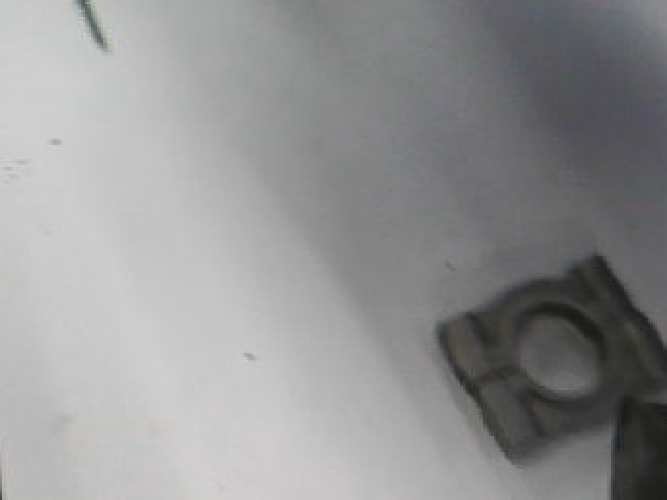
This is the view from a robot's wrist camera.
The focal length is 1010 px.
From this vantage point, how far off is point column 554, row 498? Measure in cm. Its depth is about 27.8 cm.
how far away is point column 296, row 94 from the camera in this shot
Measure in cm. 32.3 cm from the camera.
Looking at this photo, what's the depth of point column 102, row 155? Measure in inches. That's 12.4 in.
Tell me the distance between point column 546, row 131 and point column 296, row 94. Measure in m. Around 0.079 m, point to point.
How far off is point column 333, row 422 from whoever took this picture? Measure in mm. Maybe 285 mm.
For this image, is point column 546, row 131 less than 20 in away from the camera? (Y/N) Y
